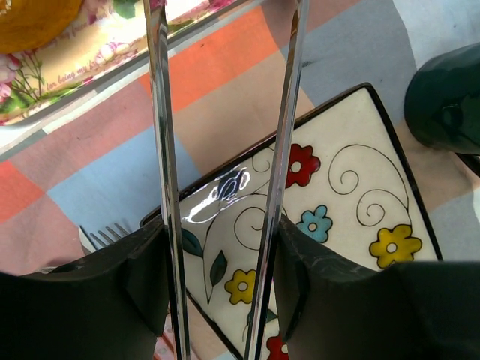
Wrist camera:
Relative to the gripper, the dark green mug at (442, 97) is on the right.
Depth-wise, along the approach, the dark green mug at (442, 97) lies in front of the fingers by 10.7 cm.
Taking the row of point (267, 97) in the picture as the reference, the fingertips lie below it.
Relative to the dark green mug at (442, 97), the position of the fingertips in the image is lower.
